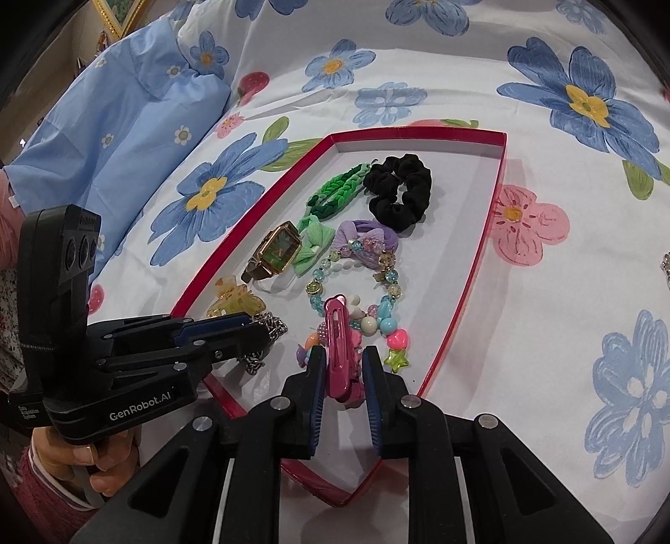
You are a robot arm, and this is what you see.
[request] Compared with the black scrunchie, is the gold watch on the right or the left in the picture?
[reply] Left.
[request] Does the gold watch have a width larger than 4.3 centimeters?
[reply] No.
[request] As seen in the frame, should the pink hair clip be carried up or down to reach the gold watch?
[reply] Up.
[request] To reach the pink hair clip in this image, which way should the black scrunchie go vertically?
[reply] Down.
